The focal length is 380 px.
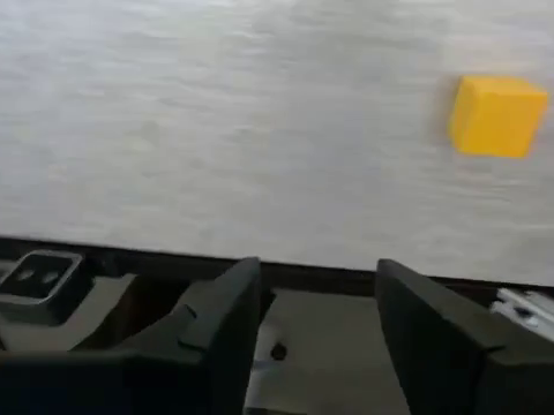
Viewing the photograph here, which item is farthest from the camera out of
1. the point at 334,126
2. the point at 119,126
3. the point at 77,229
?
the point at 77,229

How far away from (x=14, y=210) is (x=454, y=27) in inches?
12.31

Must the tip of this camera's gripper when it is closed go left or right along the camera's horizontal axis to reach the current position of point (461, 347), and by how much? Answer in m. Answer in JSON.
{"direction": "right", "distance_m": 0.018}

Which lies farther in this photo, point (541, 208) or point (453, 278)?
point (453, 278)

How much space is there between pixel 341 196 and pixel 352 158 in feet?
0.09

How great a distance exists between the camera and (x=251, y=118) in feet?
0.70

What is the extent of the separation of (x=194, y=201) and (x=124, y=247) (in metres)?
0.08

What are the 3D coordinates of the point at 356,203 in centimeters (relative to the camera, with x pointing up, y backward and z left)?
(0.3, -23.1, -4.9)

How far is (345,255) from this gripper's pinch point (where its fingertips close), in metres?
0.15

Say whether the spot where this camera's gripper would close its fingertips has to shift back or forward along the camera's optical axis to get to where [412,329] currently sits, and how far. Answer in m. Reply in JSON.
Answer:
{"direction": "back", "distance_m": 0.027}

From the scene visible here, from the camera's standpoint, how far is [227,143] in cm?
22.4

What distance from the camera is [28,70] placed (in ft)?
0.72

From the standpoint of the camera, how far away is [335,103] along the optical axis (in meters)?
0.20

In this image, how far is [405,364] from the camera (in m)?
0.09

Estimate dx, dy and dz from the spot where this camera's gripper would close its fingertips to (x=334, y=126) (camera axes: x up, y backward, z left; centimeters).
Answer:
(6.4, -9.9, -1.8)

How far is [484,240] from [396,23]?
141 mm

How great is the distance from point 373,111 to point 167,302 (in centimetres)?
22.0

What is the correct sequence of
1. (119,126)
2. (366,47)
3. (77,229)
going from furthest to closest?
(77,229) > (119,126) > (366,47)

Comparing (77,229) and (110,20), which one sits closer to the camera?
(110,20)

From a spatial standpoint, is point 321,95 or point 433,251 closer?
point 321,95

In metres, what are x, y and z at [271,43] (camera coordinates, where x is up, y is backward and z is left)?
(0.084, -0.190, 0.002)

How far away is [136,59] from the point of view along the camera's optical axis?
0.21 m

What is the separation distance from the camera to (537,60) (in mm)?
173

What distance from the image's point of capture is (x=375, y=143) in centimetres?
20.8

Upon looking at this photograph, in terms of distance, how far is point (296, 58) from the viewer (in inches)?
7.55

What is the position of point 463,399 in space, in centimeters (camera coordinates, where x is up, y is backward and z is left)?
(-3.3, -6.3, -3.2)

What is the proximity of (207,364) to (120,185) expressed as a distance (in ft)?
0.73
